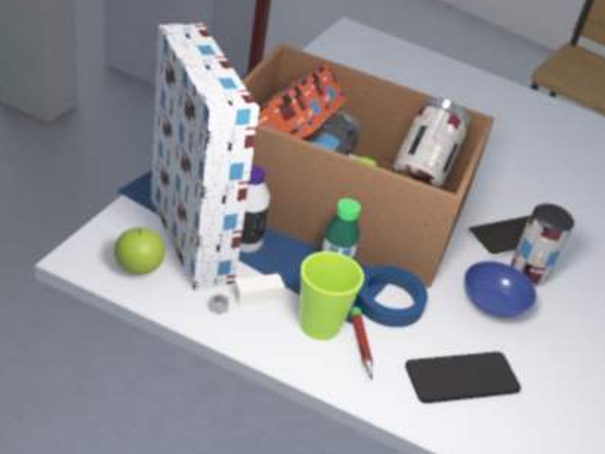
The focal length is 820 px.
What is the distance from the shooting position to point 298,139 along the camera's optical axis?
1187mm

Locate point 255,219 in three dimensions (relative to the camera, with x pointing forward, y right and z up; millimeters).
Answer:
(1204, -68, 10)

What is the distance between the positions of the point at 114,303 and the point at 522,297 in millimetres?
598

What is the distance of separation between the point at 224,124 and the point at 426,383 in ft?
1.398

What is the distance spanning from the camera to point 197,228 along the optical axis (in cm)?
109.9

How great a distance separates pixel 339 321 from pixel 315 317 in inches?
1.37

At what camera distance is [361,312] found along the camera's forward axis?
1.176 meters

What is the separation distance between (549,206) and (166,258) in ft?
1.910

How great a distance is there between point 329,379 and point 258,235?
0.263m

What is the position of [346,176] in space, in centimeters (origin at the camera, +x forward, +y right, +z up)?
(118.4, 6.4, 7.2)

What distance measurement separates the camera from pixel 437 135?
1184 millimetres

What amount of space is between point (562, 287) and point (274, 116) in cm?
53.1

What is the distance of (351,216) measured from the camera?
112.8cm

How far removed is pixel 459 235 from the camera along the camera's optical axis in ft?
4.452

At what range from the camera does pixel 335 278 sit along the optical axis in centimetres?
113.4

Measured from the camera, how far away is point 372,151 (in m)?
1.444

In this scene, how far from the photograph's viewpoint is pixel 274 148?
1.204 m

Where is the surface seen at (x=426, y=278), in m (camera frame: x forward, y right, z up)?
(1.233, 0.187, -0.078)
